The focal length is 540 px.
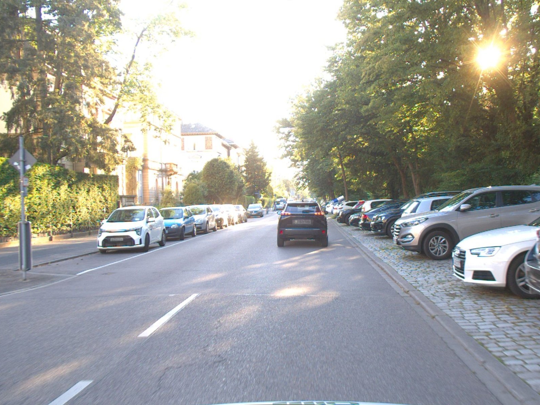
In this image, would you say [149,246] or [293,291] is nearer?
[293,291]

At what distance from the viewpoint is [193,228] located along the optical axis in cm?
2588

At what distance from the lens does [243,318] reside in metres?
7.36

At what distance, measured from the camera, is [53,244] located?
2340 centimetres

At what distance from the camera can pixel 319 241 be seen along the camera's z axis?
60.7ft

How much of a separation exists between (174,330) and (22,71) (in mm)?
22801

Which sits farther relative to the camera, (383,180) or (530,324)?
(383,180)

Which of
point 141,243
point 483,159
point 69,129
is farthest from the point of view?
point 69,129

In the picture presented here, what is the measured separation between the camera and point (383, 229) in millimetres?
20853

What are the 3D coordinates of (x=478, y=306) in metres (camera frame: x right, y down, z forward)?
(2.97, 1.41, 7.67)

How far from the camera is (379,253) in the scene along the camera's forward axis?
1571 centimetres

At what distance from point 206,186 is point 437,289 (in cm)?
5500

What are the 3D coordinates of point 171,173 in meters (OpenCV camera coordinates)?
(-11.82, -3.34, 65.97)

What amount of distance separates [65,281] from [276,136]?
226ft

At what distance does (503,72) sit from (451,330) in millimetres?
15594

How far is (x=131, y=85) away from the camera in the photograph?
3247cm

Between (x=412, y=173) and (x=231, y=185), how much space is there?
2796cm

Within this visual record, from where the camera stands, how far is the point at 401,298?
8.74 meters

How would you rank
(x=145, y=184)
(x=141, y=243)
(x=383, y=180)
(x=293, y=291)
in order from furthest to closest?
(x=145, y=184), (x=383, y=180), (x=141, y=243), (x=293, y=291)

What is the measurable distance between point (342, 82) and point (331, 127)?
32.5 feet

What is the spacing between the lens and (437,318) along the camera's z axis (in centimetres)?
717

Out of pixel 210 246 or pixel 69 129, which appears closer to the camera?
pixel 210 246

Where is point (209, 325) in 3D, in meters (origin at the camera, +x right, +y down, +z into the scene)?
(-0.77, 1.48, 6.93)
